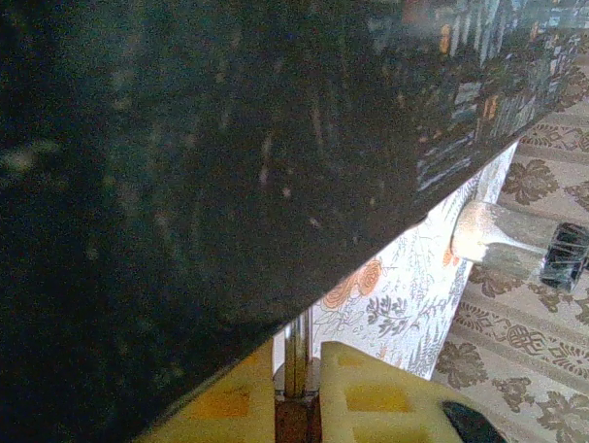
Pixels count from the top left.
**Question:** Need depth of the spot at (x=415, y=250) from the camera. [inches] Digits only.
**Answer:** 12.6

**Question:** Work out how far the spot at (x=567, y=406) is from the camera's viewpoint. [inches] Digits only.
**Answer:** 18.4

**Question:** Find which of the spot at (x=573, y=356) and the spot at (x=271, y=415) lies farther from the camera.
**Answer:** spot at (x=573, y=356)

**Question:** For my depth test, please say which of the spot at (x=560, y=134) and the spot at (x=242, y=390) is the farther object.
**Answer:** spot at (x=560, y=134)

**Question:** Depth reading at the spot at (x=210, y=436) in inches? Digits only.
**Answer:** 2.3

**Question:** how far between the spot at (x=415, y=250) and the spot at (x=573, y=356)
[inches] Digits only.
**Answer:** 12.9

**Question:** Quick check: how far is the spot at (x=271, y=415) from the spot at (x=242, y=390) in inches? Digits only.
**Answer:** 0.4

